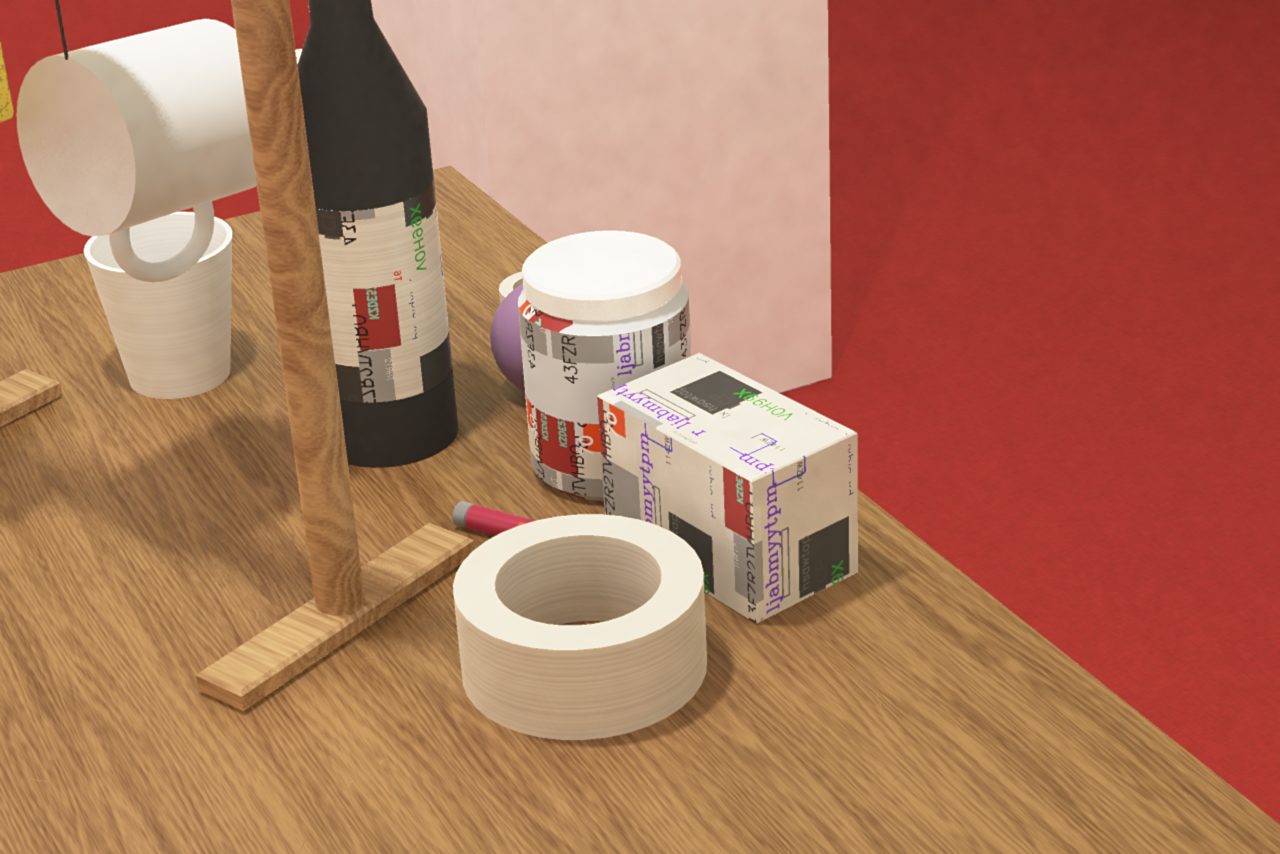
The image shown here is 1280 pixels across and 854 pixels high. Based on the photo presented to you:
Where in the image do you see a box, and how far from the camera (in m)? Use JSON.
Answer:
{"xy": [734, 481], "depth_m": 1.072}

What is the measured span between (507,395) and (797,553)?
27.3cm

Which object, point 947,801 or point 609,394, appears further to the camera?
point 609,394

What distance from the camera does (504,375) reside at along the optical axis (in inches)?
51.23

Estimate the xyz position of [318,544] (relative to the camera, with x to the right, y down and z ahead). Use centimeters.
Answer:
(-15.0, 5.5, 108.4)

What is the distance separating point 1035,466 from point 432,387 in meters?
1.407

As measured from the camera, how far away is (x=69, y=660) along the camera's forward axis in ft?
3.612

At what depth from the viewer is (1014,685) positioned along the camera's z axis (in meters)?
1.046

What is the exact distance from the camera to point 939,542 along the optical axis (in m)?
2.410

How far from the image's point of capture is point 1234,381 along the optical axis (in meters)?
2.685

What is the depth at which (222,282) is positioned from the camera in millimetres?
1312

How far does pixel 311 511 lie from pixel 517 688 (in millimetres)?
136

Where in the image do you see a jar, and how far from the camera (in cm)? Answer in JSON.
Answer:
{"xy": [593, 341], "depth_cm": 115.5}

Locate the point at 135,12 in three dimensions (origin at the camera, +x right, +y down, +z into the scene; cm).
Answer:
(-88.4, -72.6, 407.0)

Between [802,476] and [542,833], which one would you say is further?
[802,476]

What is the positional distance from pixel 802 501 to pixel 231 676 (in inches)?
10.86

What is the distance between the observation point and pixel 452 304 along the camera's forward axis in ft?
4.667

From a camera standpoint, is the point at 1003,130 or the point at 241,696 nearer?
the point at 241,696

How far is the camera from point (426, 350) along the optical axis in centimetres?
122.9
